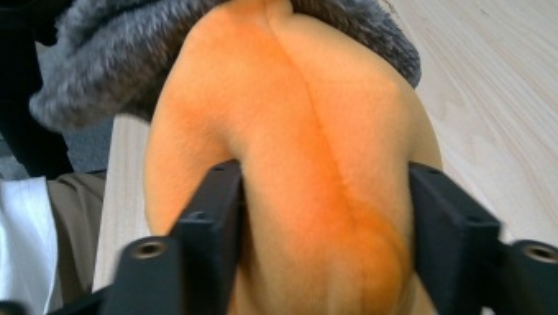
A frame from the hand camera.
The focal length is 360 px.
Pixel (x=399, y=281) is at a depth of 8 cm.
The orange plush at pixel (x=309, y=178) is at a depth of 8 cm.
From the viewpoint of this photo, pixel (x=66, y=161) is 50 cm away.
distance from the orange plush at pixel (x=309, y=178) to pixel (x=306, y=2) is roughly 6 cm
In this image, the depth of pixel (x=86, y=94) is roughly 14 cm.
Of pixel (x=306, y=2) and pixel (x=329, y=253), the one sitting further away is pixel (x=306, y=2).
